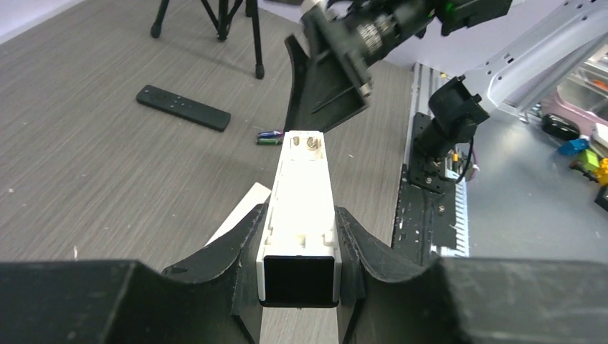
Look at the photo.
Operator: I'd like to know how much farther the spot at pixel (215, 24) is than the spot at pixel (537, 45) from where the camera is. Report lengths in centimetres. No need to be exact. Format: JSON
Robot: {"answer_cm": 20}
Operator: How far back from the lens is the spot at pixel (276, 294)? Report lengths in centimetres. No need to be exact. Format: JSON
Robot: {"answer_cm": 10}
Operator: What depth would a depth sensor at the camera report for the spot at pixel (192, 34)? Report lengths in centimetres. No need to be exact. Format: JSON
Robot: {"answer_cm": 64}
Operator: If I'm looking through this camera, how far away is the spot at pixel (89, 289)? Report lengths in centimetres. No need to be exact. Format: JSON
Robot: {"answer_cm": 3}
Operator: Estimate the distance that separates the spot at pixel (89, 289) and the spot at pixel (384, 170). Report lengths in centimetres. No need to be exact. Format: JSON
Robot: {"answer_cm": 55}
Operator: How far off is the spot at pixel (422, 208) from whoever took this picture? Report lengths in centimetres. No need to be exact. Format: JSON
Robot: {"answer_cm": 52}
